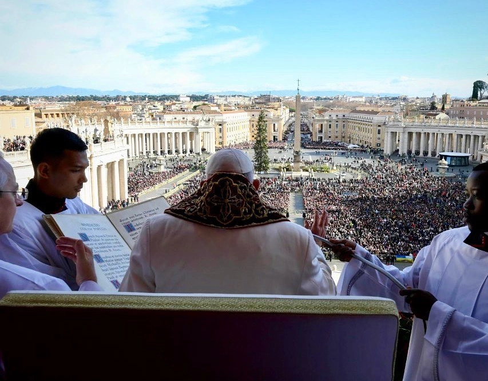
Longest visible extent of the embroidered cope collar located at <226, 205>, in feet? Use a full sentence.

The longest visible dimension of the embroidered cope collar located at <226, 205> is 1.2 feet.

i need the depth for the embroidered cope collar located at <226, 205>
Report lengths in feet. Use a full sentence.

In this image, the depth of the embroidered cope collar located at <226, 205> is roughly 6.8 feet.

